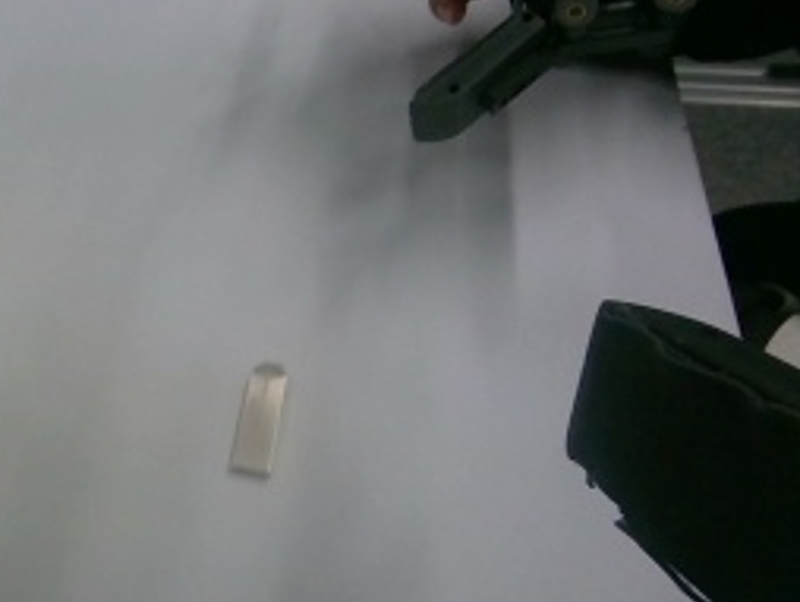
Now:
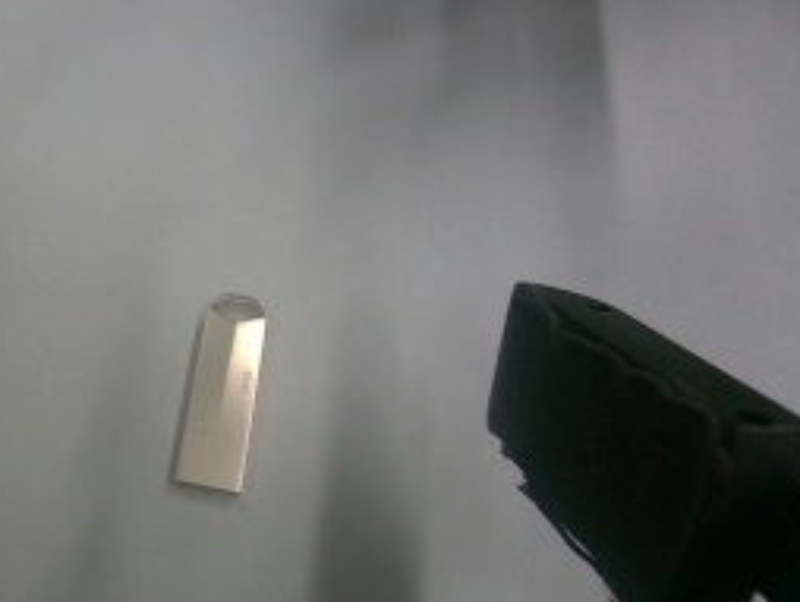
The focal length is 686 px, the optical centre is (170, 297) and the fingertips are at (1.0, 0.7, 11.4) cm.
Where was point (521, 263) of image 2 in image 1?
[452, 345]
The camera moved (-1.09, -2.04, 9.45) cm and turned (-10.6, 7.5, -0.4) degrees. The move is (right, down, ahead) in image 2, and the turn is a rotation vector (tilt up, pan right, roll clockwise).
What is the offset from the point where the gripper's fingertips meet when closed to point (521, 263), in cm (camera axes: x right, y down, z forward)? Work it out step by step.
In image 1: (452, 345)
Lens distortion: small
With the camera's turn undone = (452, 345) rotated by (10.6, -7.5, 0.4) degrees = (353, 220)
Shift in x = 353 - 521 = -168 px
Pixels from centre = 353 - 170 = 183 px
Depth = (focal length * move right - pixels from centre * move ahead) / shift = (686 * (-1.09) - 183 * 9.45) / (-168) = (-747.74 - 1729.35) / (-168) = -2477.09 / (-168) = 14.7 cm
Right of the camera = (x - centre x) * depth / focal length = (521 - 170) * 14.7 / 686 = 7.5 cm
Down from the camera = (y - centre y) * depth / focal length = (263 - 297) * 14.7 / 686 = -0.7 cm
From the fingertips = (right, down, depth) - fingertips = (7.5, -0.7, 14.7) - (1.0, 0.7, 11.4) = (6.5, -1.4, 3.3) cm
Would the fingertips close on that exact spot? no
